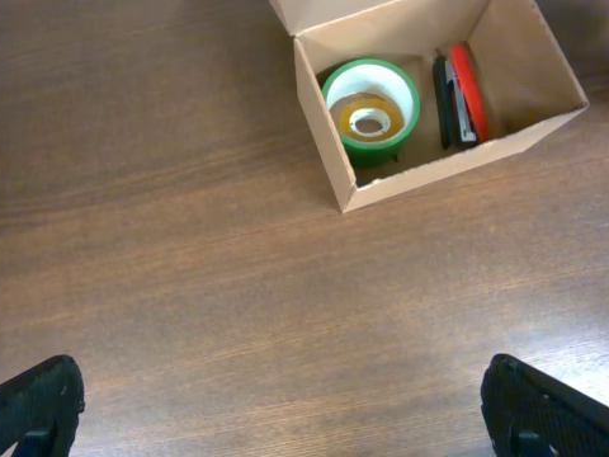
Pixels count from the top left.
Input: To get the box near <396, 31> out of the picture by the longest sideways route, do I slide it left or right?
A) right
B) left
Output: B)
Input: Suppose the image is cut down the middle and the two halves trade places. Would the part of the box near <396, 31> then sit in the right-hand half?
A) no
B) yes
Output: A)
